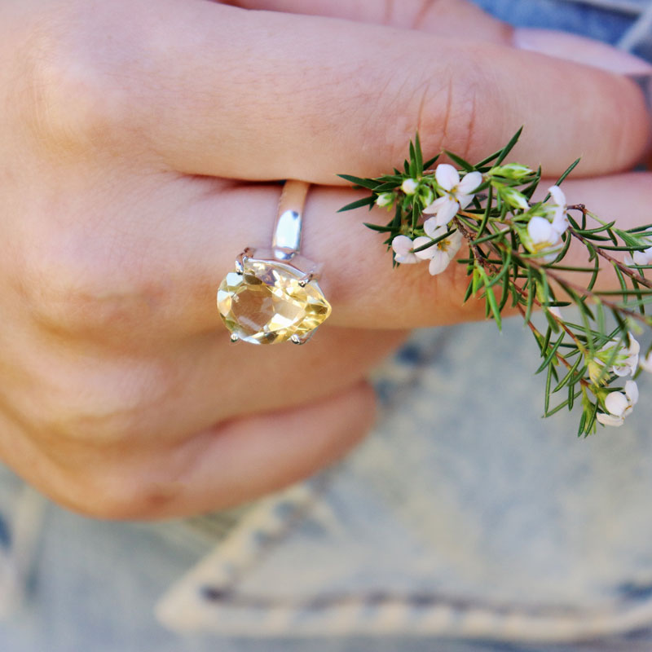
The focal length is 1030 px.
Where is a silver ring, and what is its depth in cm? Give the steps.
Position in the image: (275, 283)
Opposite edges: (260, 343), (299, 182)
Apparent span = sqrt((299 - 260)**2 + (343 - 182)**2) = 166 px
Actual span ~ 2.1 cm
Depth = focal length * actual span / apparent span = 1030 * 2.1 / 166 = 13.0 cm
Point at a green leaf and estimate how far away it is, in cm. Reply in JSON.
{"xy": [360, 181], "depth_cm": 11.8}
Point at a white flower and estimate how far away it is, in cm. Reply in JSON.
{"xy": [452, 192], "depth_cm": 11.2}
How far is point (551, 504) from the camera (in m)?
0.190
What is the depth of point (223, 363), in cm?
15.3
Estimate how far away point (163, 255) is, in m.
0.135
